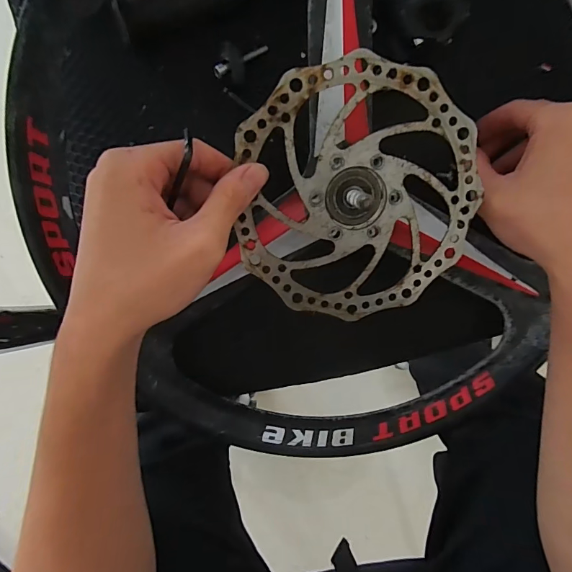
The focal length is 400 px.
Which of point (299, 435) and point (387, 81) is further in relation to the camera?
point (299, 435)

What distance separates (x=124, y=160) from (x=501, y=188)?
217mm

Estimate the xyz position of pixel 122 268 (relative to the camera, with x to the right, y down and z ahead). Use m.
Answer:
(-0.077, -0.008, 0.190)

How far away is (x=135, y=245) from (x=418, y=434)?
266 mm

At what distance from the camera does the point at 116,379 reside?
0.205m

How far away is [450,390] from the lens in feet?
1.086

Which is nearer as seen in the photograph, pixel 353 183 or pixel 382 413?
pixel 353 183

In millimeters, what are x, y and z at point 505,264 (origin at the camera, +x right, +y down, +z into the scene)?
(163, -16, 299)

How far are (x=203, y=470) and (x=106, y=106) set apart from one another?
33.2cm

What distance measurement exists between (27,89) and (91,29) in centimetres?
7.4

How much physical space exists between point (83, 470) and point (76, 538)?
0.124 ft

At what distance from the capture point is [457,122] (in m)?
0.234

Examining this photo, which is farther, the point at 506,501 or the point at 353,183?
the point at 506,501

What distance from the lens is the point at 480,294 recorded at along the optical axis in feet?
1.004

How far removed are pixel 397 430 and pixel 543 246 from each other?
0.594ft

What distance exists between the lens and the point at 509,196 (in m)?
0.242

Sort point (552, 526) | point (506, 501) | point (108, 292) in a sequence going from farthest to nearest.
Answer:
point (506, 501)
point (552, 526)
point (108, 292)

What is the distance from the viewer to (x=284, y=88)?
0.726ft

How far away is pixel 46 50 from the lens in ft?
0.773

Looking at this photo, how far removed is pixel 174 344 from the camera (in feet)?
0.998

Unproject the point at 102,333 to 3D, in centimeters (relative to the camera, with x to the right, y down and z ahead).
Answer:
(-8.7, 2.2, 19.1)

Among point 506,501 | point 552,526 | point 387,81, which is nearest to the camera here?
point 387,81

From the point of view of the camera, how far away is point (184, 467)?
0.386 m
